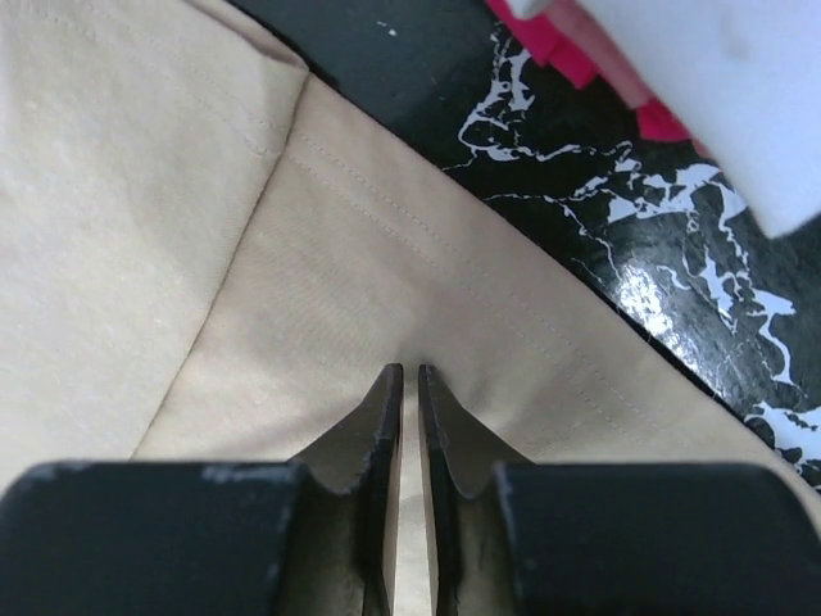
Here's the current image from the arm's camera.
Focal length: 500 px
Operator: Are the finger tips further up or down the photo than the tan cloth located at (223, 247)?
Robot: down
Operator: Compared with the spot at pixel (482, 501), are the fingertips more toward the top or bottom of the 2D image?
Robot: top
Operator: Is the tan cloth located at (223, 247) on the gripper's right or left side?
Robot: left
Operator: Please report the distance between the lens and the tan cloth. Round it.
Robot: 15cm
